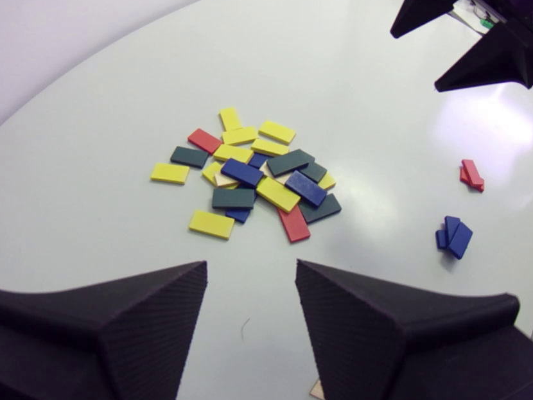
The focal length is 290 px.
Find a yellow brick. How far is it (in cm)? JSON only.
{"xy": [212, 223], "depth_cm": 28.8}
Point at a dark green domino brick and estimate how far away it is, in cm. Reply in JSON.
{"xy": [186, 156], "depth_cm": 33.5}
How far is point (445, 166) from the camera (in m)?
0.328
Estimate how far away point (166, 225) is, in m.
0.293
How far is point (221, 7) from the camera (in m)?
0.584
